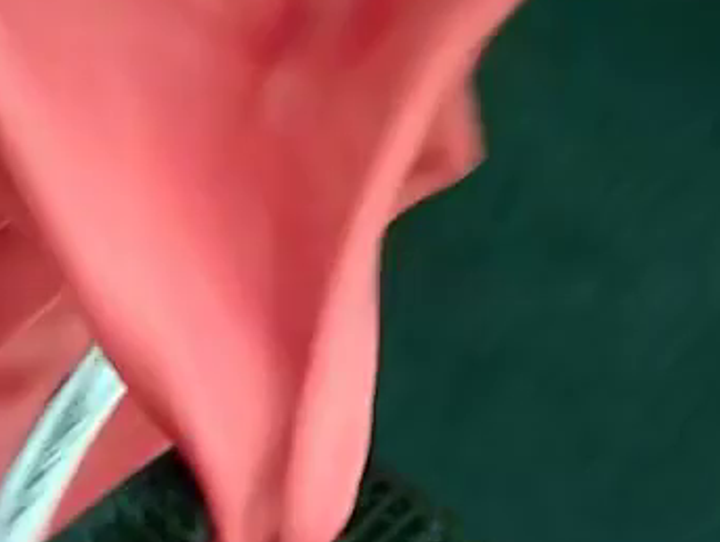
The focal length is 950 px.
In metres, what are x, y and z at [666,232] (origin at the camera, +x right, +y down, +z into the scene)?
(0.076, -0.010, 0.240)

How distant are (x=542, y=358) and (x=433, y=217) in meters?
0.044

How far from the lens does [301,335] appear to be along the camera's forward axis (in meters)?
0.119

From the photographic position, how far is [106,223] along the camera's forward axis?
0.384 ft

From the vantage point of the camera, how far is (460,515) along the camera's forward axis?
0.745 feet

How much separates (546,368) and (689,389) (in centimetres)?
4.0

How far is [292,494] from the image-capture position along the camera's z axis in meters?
0.107

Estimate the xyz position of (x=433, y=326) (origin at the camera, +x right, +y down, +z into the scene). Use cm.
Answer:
(1.7, 1.3, 22.3)

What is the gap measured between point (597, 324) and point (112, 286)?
150mm

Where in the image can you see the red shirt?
(185, 158)

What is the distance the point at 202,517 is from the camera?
108mm

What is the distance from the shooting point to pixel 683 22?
0.783 feet

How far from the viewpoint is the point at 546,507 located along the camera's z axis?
23.4cm

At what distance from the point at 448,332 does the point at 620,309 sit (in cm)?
4.5

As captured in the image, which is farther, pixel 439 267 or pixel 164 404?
pixel 439 267

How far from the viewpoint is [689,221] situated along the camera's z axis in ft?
0.792

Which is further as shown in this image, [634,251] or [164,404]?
[634,251]
